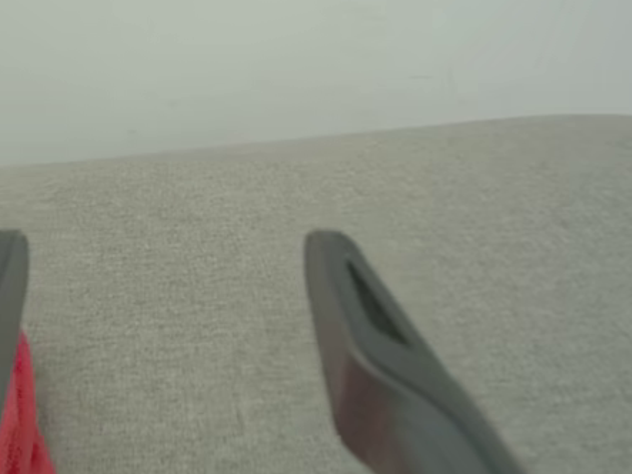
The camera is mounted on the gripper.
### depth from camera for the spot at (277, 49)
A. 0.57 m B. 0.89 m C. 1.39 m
A. 0.57 m

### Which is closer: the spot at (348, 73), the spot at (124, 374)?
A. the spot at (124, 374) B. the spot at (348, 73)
A. the spot at (124, 374)

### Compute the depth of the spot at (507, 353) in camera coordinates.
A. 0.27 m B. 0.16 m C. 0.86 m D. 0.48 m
A. 0.27 m

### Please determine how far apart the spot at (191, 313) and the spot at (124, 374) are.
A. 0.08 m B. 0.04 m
B. 0.04 m

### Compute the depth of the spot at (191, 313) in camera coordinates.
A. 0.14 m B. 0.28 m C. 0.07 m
B. 0.28 m

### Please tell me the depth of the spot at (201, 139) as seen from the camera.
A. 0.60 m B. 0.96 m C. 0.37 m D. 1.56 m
A. 0.60 m

